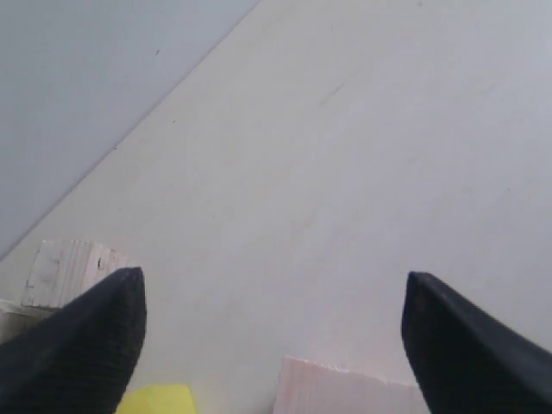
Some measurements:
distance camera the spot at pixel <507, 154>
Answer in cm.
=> Around 31.8 cm.
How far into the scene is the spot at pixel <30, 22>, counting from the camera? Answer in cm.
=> It's 30.5 cm away.
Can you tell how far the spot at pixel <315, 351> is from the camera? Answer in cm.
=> It's about 29.5 cm away.
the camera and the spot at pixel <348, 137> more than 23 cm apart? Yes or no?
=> yes
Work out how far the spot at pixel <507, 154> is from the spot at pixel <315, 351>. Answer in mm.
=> About 201 mm apart.
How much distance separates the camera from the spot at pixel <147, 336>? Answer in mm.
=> About 330 mm from the camera.
